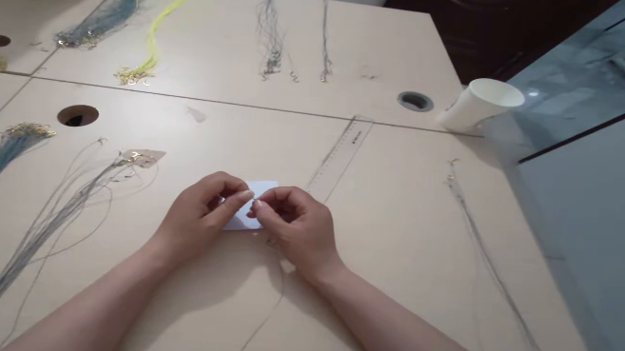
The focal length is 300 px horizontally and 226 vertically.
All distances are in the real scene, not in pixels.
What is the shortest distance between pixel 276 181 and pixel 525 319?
32.2cm

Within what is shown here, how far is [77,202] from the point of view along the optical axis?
0.915 feet

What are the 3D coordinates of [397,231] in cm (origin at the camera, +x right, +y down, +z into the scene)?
(9.4, 8.9, 39.2)

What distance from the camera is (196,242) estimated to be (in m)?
0.244

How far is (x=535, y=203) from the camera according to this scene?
182.5cm

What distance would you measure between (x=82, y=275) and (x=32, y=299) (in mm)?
47

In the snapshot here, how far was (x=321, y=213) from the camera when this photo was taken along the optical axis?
0.951ft

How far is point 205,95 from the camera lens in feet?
1.435

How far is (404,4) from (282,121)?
65.94 inches

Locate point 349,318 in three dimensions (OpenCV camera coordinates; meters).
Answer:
(0.029, 0.165, 0.274)

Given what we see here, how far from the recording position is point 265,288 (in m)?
0.295

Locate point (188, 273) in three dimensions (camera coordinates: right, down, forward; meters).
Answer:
(-0.124, 0.131, 0.277)

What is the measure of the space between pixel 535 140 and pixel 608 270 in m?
0.927

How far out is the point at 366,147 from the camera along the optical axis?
46.6cm

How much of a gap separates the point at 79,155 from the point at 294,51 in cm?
44.8

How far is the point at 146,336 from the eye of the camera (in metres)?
0.231

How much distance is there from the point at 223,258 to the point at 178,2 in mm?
680

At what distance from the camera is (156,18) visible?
530 millimetres
